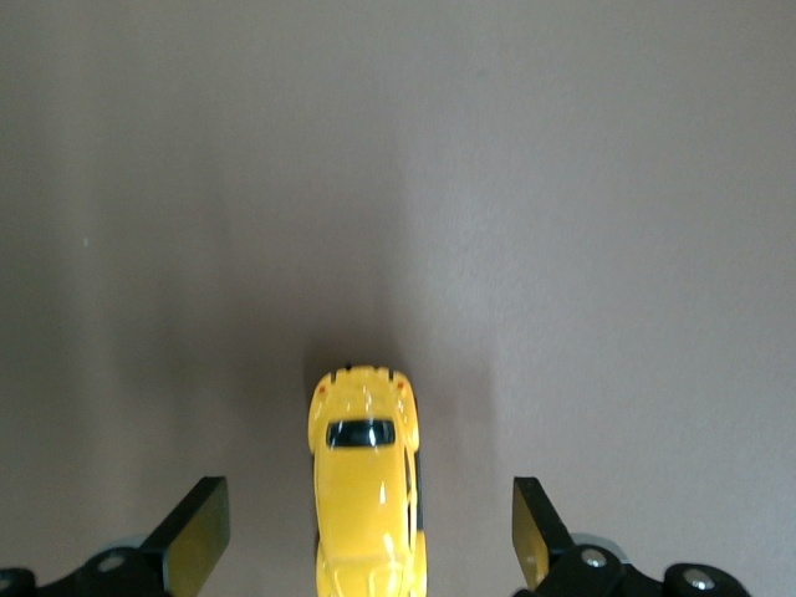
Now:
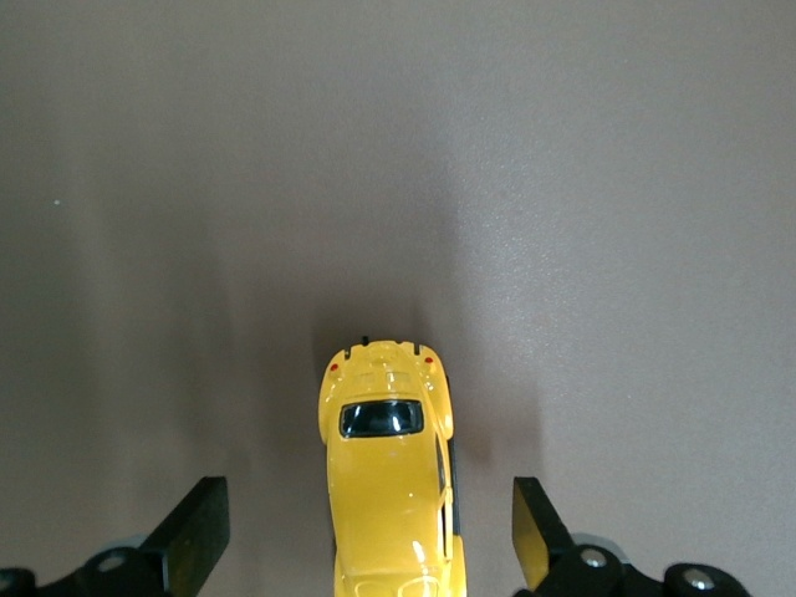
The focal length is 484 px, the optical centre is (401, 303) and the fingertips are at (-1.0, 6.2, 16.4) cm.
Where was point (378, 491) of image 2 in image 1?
[356, 493]
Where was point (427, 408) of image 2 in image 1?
[398, 426]
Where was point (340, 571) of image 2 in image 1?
[321, 559]
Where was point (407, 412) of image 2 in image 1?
[381, 429]
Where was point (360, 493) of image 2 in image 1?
[341, 494]
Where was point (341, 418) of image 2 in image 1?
[327, 433]
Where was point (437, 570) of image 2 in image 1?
[402, 558]
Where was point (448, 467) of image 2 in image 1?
[414, 473]
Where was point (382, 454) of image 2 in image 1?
[360, 463]
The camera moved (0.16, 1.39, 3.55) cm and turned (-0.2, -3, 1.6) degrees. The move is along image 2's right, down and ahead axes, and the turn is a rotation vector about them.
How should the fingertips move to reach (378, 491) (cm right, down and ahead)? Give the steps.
Same point in image 1: (356, 493)
Lens distortion: small
Without the rotation = (356, 493) rotated by (0.2, 3, -1.6) degrees = (387, 491)
Disparity in x = 387 − 378 = 9 px, too small to triangulate
Depth by eye ≈ 15.2 cm
Right of the camera = (x − centre x) × depth ÷ focal length = (378 − 401) × 15.2 ÷ 484 = -0.7 cm
Down from the camera = (y − centre y) × depth ÷ focal length = (491 − 303) × 15.2 ÷ 484 = 5.9 cm
From the fingertips = (right, down, depth) − fingertips = (-0.7, 5.9, 15.2) − (-1.0, 6.2, 16.4) = (0.3, -0.3, -1.2) cm
Between the fingers? yes
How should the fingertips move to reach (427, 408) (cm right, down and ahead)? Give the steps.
Same point in image 1: (398, 426)
Lens distortion: small
Without the rotation = (398, 426) rotated by (0.2, 3, -1.6) degrees = (427, 424)
Disparity in y = 424 − 408 = 16 px
Pixels from centre = 424 − 303 = 121 px
Depth = (focal length × move down − pixels from centre × move ahead) ÷ disparity = (484 × 1.39 − 121 × 3.55) ÷ 16 = (672.76 − 429.55) ÷ 16 = 243.21 ÷ 16 = 15.2 cm
Right of the camera = (x − centre x) × depth ÷ focal length = (427 − 401) × 15.2 ÷ 484 = 0.8 cm
Down from the camera = (y − centre y) × depth ÷ focal length = (408 − 303) × 15.2 ÷ 484 = 3.3 cm
From the fingertips = (right, down, depth) − fingertips = (0.8, 3.3, 15.2) − (-1.0, 6.2, 16.4) = (1.8, -2.9, -1.2) cm
Between the fingers? no
